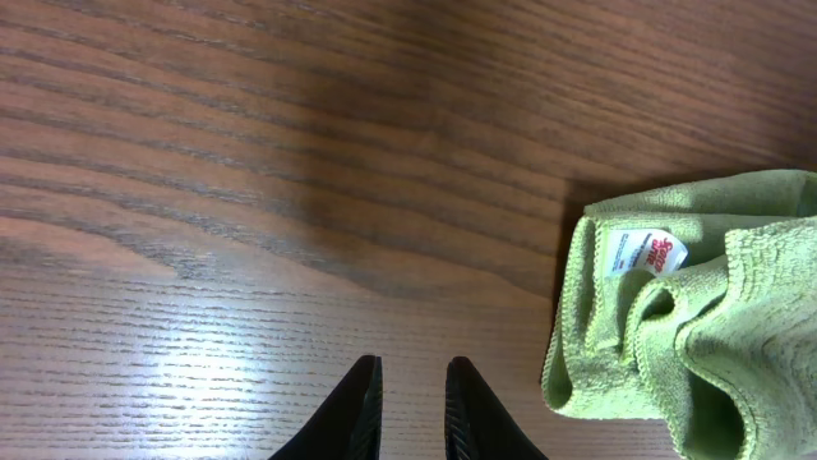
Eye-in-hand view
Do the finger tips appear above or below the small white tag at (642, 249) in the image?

Below.

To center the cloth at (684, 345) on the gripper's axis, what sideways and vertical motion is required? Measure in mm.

119 mm to the right, 51 mm down.

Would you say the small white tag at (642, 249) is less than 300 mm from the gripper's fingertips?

Yes.

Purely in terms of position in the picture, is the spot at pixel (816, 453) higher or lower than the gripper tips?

Lower.

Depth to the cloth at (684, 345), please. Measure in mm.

177 mm.

